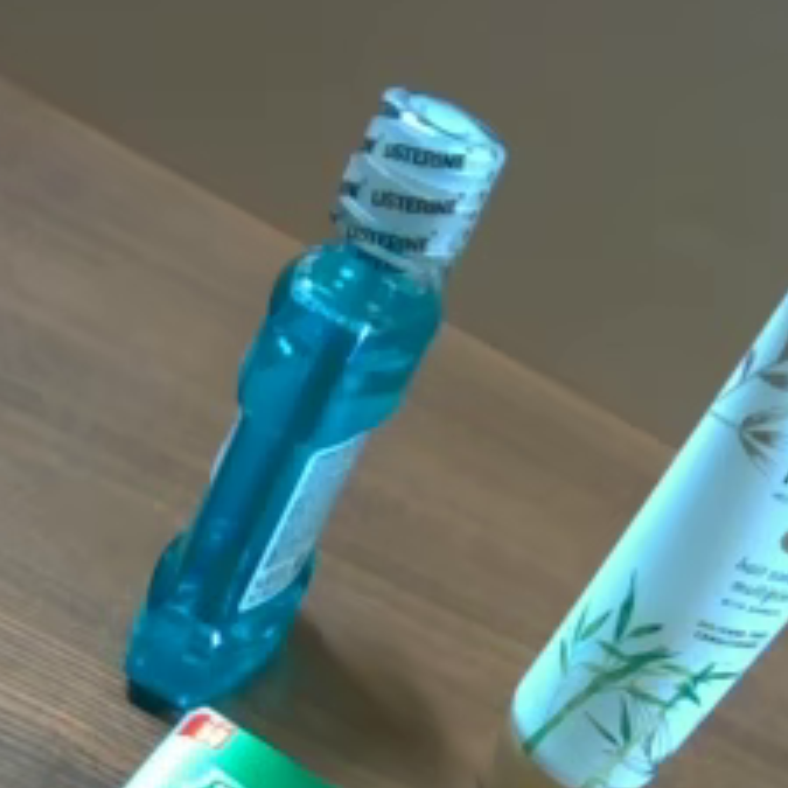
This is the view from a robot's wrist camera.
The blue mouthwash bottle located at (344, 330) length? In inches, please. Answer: Best guess, 6.9 inches.
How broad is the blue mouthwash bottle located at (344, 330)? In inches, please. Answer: Around 1.3 inches across.
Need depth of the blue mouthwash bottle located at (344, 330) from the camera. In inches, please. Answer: Somewhere near 10.2 inches.
